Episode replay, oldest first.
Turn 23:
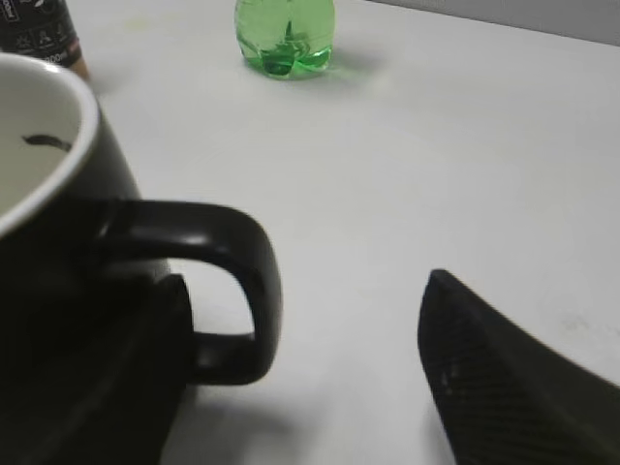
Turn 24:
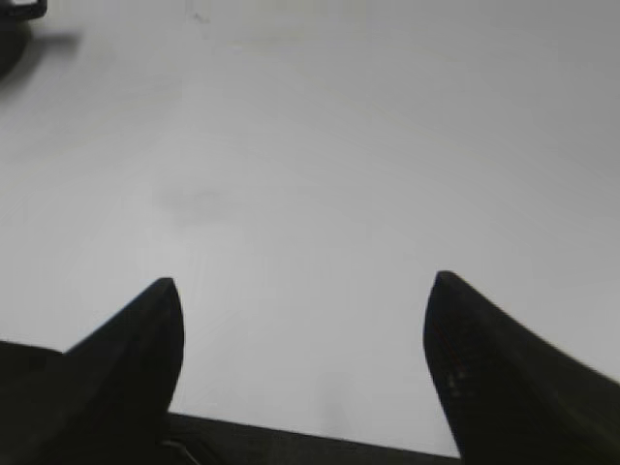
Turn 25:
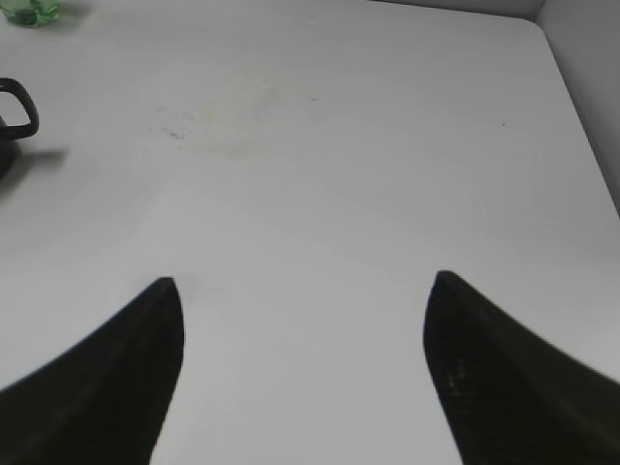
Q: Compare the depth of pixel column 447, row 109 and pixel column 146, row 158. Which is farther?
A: pixel column 447, row 109
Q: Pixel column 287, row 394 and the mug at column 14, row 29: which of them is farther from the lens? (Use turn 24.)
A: the mug at column 14, row 29
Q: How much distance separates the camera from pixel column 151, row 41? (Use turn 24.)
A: 373 mm
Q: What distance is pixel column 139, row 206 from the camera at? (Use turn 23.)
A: 95 mm
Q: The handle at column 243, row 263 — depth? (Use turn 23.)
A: 93 mm
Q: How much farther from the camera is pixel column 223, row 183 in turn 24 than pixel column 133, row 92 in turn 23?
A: 55 mm
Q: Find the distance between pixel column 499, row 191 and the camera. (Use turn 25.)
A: 427 mm
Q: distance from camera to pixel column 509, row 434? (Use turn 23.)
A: 77 mm
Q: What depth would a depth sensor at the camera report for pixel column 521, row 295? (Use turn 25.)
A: 363 mm
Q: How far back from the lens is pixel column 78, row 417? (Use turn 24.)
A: 67 mm
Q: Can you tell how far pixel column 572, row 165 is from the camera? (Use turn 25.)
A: 454 mm
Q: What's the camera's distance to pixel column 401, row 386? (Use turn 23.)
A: 144 mm
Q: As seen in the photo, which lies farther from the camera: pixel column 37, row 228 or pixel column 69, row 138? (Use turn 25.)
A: pixel column 69, row 138
